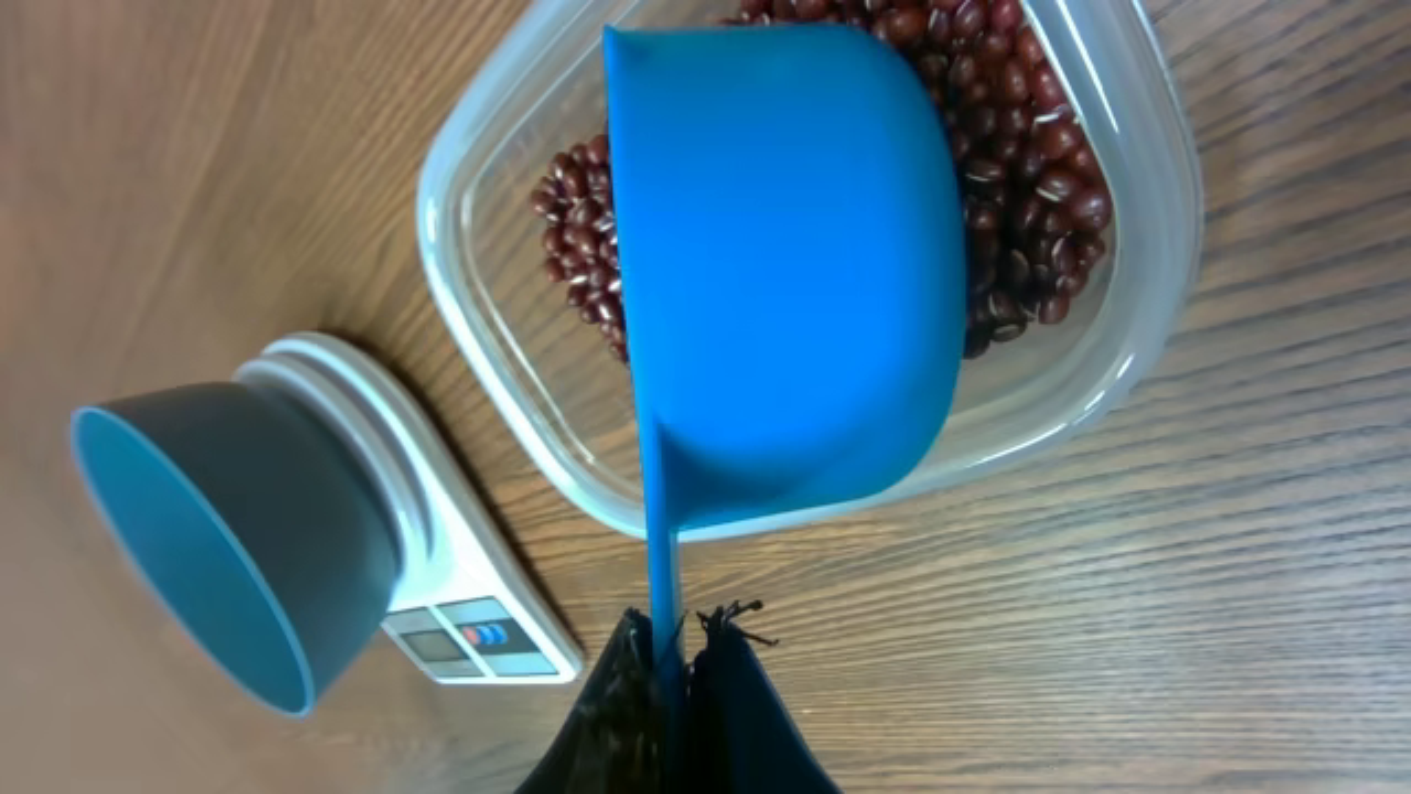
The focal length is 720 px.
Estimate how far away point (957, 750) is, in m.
0.26
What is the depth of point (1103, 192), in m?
0.13
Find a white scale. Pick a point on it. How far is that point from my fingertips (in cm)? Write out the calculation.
Where the fingertips would meet: pixel (697, 656), depth ≈ 9.5 cm
White scale: pixel (472, 625), depth ≈ 38.0 cm
Ahead = object depth − fingertip depth = 38.0 − 9.5 = 28.5 cm
Right of the fingertips ≈ -12.0 cm
Down from the fingertips ≈ 8.9 cm
Distance = √(ahead² + right² + down²) = √(28.5² + (-12.0)² + 8.9²) = 32.2 cm
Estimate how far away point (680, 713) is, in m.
0.07
